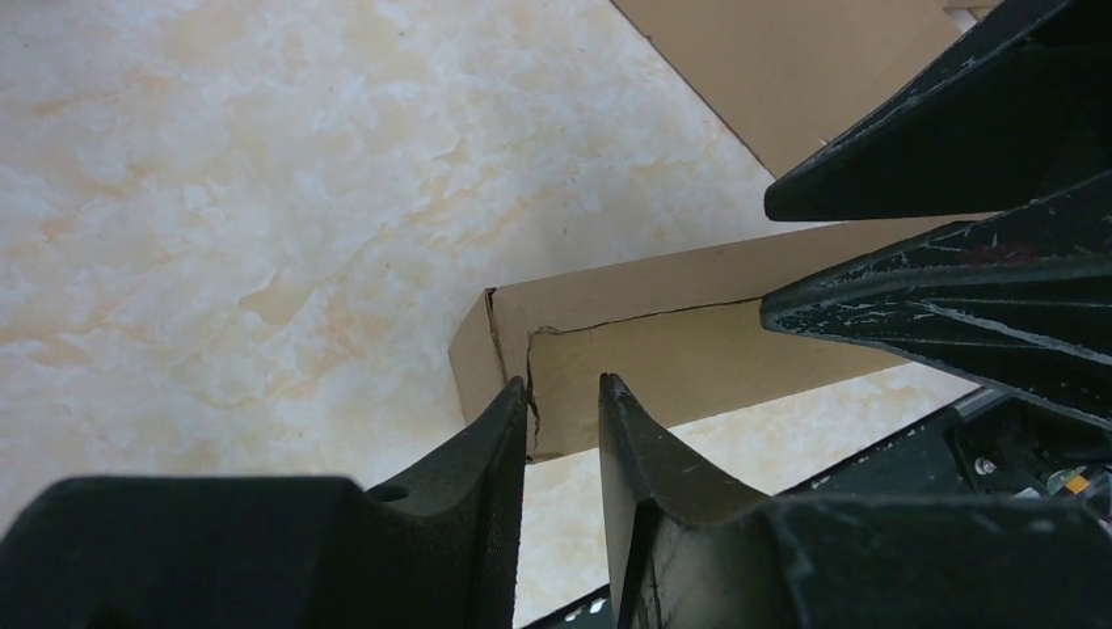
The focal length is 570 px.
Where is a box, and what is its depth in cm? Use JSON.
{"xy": [651, 320], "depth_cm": 16.6}
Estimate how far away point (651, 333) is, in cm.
16.9
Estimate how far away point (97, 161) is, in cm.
32.9
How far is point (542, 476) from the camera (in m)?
0.369
